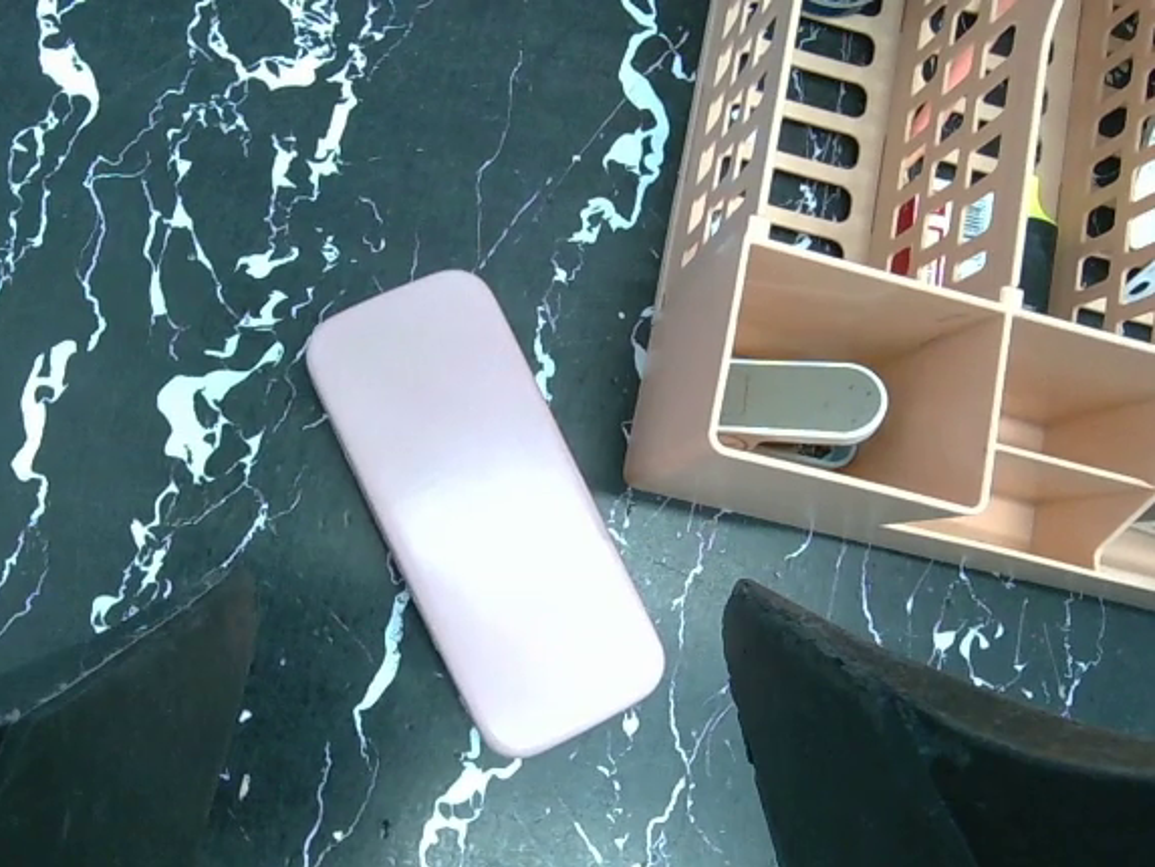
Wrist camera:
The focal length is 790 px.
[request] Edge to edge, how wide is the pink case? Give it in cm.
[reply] Approx. 6.7 cm.
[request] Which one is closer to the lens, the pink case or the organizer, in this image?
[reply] The pink case.
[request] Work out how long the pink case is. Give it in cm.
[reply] Approx. 16.0 cm.
